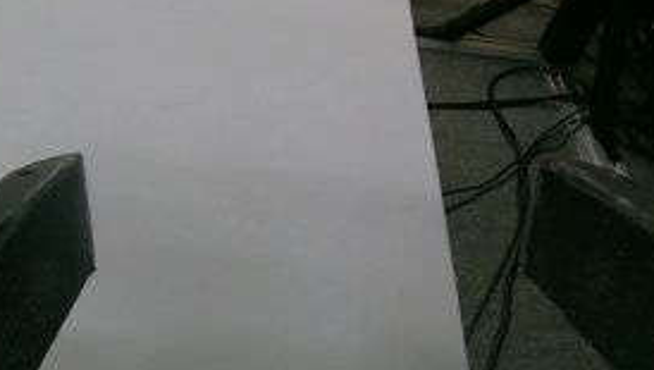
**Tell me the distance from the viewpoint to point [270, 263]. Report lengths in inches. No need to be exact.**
The distance from the camera to point [270, 263] is 5 in.

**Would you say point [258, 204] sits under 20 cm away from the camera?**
yes

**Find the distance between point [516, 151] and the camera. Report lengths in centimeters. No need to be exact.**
From the viewpoint of this photo, point [516, 151] is 119 cm away.

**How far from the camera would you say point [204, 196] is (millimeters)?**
The camera is separated from point [204, 196] by 142 mm.

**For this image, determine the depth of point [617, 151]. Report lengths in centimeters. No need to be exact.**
Looking through the camera, point [617, 151] is about 122 cm away.

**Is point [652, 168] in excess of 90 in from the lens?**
no

